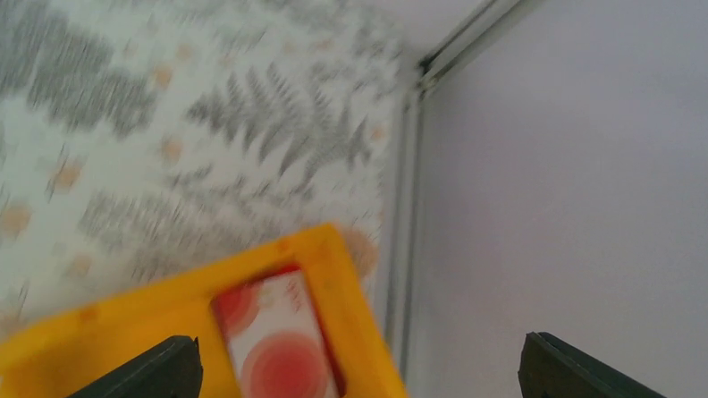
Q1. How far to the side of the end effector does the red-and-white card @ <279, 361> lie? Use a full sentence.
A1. To line the gripper up with the red-and-white card @ <279, 361>, it needs to move 0.050 meters to the left.

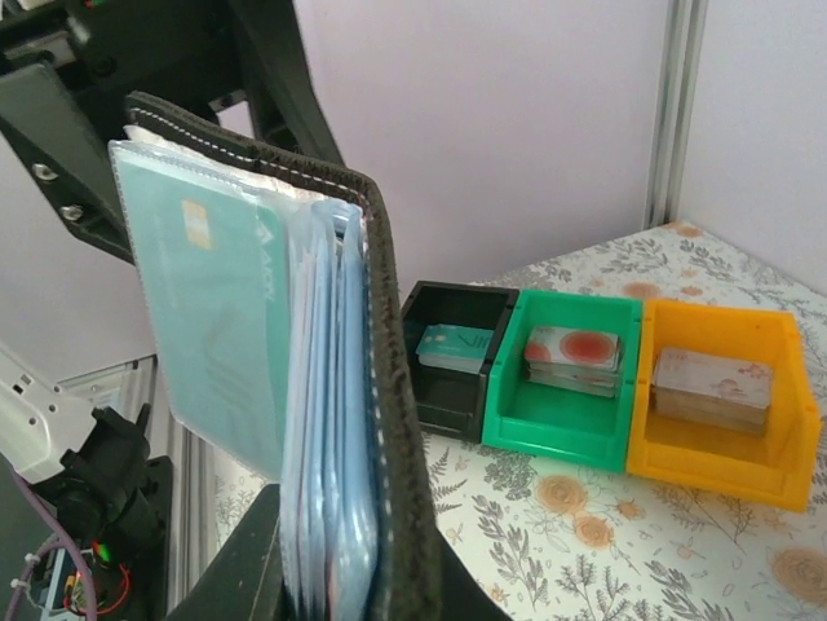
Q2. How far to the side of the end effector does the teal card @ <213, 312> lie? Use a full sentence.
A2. To line the gripper up with the teal card @ <213, 312>, it needs to move 0.028 meters to the left.

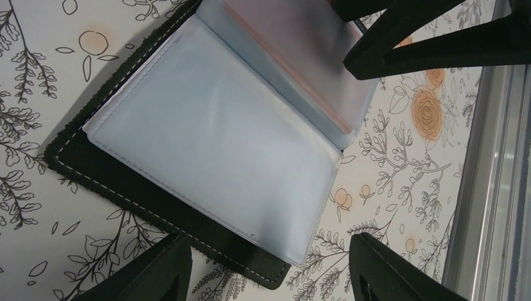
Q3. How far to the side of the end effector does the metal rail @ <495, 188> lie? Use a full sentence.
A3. To line the gripper up with the metal rail @ <495, 188>, it needs to move 0.202 meters to the right.

